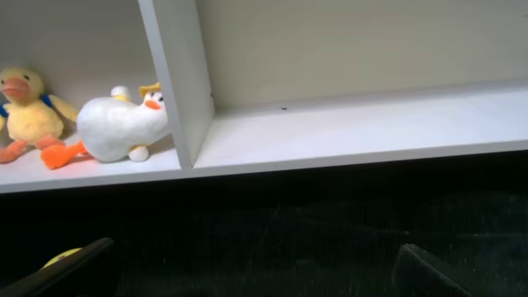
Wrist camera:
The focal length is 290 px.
**Question:** Checking alignment with the yellow duck located at 34,124: does the arm go left or right? Tell me briefly.
**Answer:** left

**Question:** From the fingertips, how far forward (along the gripper axis) is the white duck located at 121,127? Tell me briefly.
**Answer:** 0.220 m more.

**Question:** How far to the side of the end effector does the white duck located at 121,127 lie? Tell me briefly.
**Answer:** From here, 0.153 m left.

